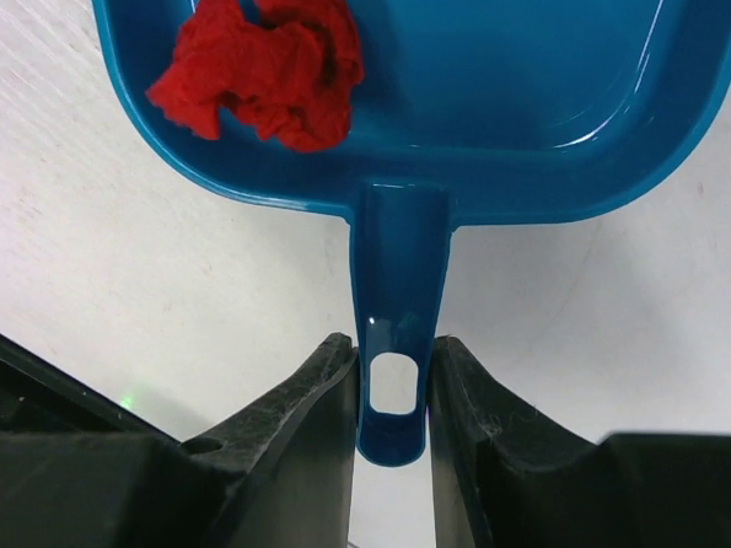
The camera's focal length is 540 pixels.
1. Would pixel <527, 275> be farther from the viewpoint than pixel <526, 522>?
Yes
2. Checking: how far is pixel <165, 401> from pixel <227, 235>?
About 9.3 cm
3. Is pixel <564, 155> more distant from the camera than 5 cm?
Yes
4. farther from camera: pixel <227, 235> than pixel <165, 401>?
No
5. What's the length of the vector from pixel <323, 101> to pixel <526, 522>?
About 8.0 cm
6. Give me the range from the camera to pixel <323, 101>.
About 10.2 cm
